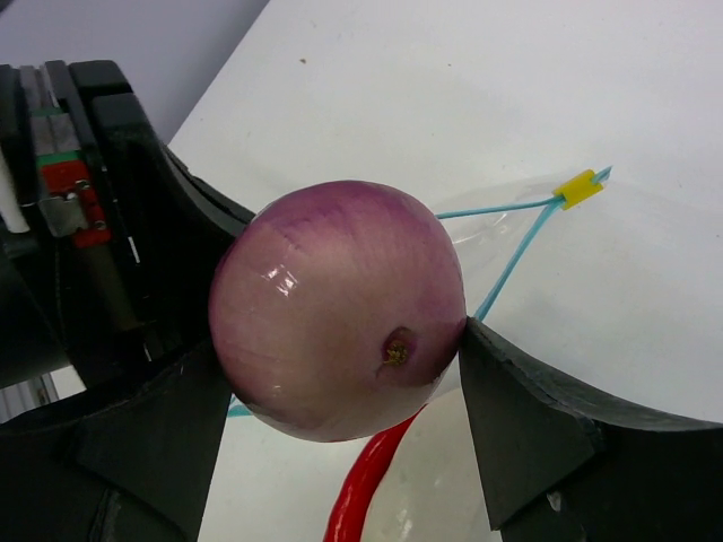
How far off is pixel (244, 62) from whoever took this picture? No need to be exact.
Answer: 23 in.
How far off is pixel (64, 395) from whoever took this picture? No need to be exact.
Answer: 22 in.
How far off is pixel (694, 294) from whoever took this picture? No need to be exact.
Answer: 10 in.
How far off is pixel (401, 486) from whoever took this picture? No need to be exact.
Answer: 10 in.
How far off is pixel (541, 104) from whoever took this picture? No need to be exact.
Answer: 14 in.
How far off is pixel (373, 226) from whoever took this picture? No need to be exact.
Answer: 4 in.
